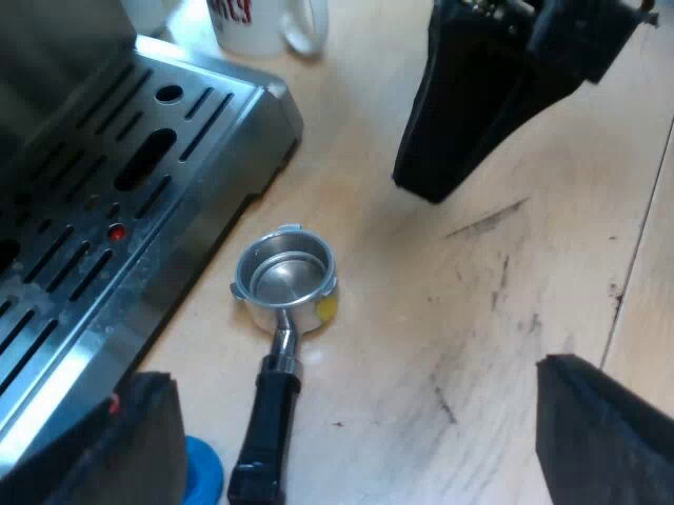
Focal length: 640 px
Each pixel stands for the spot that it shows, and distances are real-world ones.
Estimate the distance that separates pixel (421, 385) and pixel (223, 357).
4.7 inches
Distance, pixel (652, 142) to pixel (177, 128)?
13.2 inches
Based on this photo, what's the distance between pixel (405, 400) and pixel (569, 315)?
4.6 inches
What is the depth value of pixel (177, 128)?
16.3 inches
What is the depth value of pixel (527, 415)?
14.2 inches
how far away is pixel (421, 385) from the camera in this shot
14.7 inches
